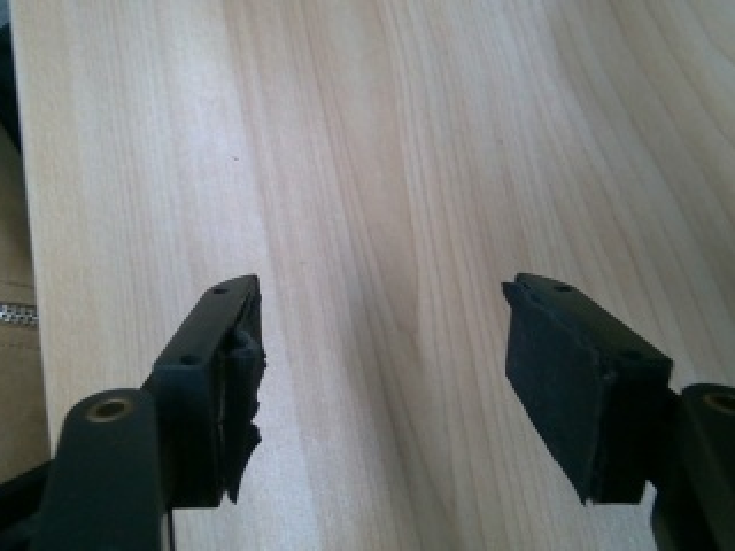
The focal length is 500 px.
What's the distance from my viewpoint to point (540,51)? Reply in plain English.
Depth: 16.3 cm.
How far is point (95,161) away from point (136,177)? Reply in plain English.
Straight line: 1.8 cm.
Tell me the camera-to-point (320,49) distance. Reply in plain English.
Estimated at 17.0 cm.
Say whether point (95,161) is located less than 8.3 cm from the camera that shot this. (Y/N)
N
